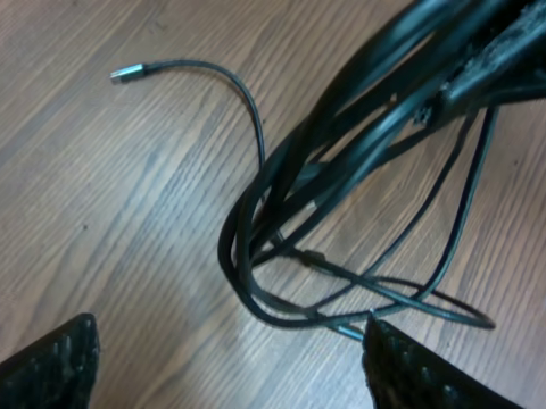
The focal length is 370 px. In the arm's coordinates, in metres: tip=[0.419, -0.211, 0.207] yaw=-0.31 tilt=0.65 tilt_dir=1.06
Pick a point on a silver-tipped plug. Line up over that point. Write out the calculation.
Silver-tipped plug: at (130, 73)
Where the gripper would land: (195, 291)
Gap right in the image ≈ -0.062 m
Gap up in the image ≈ 0.187 m
Image right, in the arm's axes = (cos(yaw), sin(yaw)) = (cos(-0.31), sin(-0.31)) = (0.952, -0.305)
Image up, in the arm's axes = (-sin(yaw), cos(yaw)) = (0.305, 0.952)
Move = gap right × image right + gap up × image up = -0.062 × (0.952, -0.305) + 0.187 × (0.305, 0.952) = (-0.002, 0.197) m
New position = tip + move = (0.419, -0.211) + (-0.002, 0.197) = (0.417, -0.014) m
Distance to move = √((-0.002)² + 0.197²) = 0.197 m
Lined up already (within 0.02 m)? 0.197 ≥ 0.02, so no
